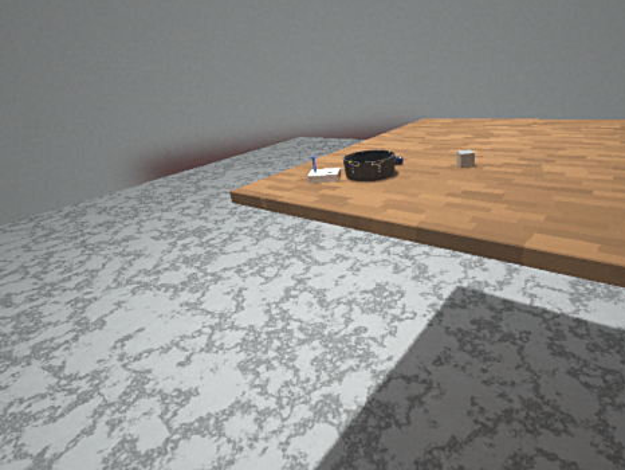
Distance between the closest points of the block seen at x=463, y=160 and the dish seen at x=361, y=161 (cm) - 14 cm
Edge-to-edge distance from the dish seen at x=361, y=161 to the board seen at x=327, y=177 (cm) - 1 cm
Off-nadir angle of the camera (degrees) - 66°
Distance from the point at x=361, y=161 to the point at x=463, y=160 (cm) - 24 cm
